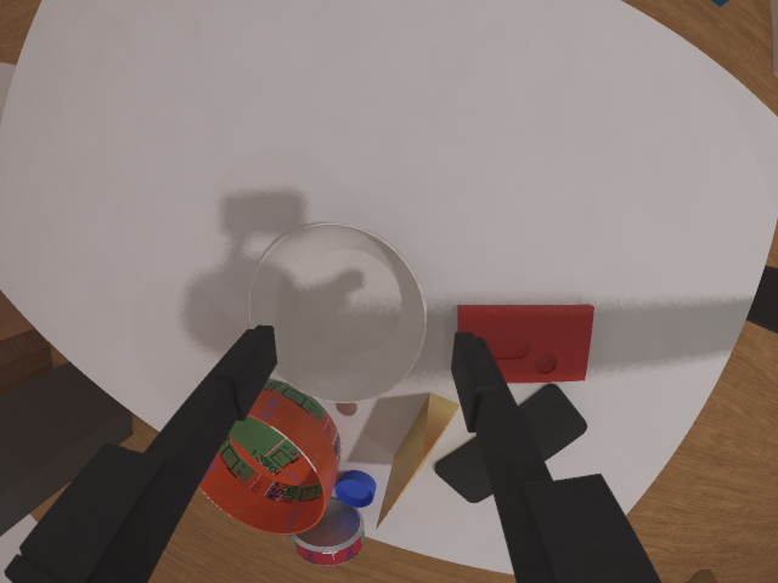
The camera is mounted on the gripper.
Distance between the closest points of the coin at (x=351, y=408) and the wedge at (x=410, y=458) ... 56 millimetres
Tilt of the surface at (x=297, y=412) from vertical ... 4°
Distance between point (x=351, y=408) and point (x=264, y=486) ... 163 millimetres
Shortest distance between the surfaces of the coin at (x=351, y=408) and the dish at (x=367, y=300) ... 36 millimetres
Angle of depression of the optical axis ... 75°
